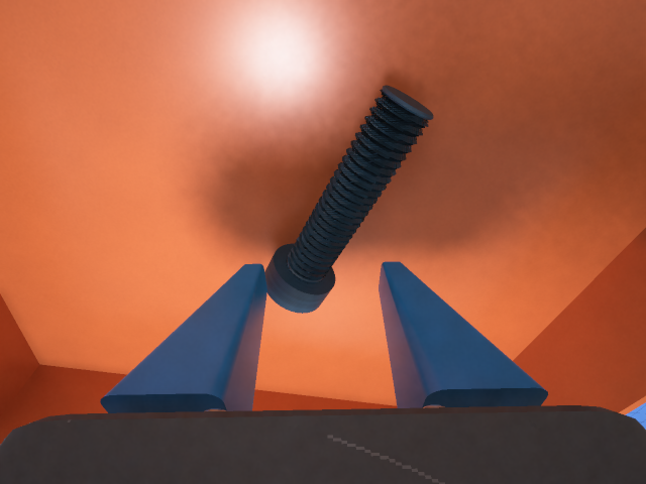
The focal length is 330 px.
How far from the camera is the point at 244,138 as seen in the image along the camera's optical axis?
0.104 metres

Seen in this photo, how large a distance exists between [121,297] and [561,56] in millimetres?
183

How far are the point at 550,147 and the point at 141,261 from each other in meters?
0.155

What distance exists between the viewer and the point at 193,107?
98 millimetres

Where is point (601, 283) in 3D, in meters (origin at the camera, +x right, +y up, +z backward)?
(0.115, -0.017, -0.136)

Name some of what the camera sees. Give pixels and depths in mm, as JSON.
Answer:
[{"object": "tray", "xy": [249, 143], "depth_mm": 105}, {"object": "bolt", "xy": [346, 202], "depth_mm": 96}]

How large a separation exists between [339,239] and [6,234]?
13.0cm

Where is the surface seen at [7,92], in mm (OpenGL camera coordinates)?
(-92, 44, -96)

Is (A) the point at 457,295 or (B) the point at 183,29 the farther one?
(A) the point at 457,295

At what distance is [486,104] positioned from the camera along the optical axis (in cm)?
9.7

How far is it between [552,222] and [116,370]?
0.226m

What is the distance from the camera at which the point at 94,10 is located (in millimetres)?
84

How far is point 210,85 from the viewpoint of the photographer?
9.4 centimetres

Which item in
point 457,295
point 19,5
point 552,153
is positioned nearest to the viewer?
point 19,5

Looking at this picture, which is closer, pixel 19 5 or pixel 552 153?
pixel 19 5

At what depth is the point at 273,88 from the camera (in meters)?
0.095

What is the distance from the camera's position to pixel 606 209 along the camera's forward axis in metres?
0.118

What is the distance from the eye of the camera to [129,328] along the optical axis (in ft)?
0.533
